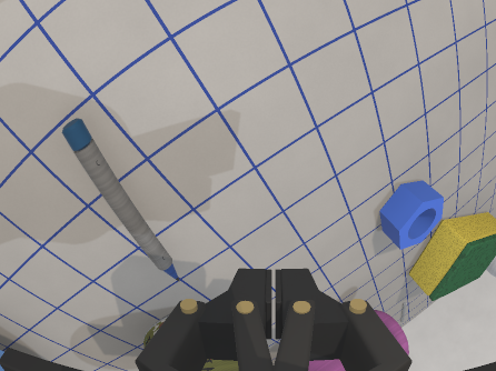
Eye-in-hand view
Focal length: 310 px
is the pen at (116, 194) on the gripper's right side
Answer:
Nope.
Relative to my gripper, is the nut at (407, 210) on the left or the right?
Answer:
Right, no doubt.
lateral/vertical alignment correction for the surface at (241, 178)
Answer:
Just 1.3 cm left and 2.3 cm up.
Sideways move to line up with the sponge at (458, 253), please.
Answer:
15.2 cm right or so.
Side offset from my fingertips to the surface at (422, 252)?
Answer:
Something like 13.5 cm right.
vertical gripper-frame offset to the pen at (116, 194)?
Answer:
2.8 cm up in the wrist view.
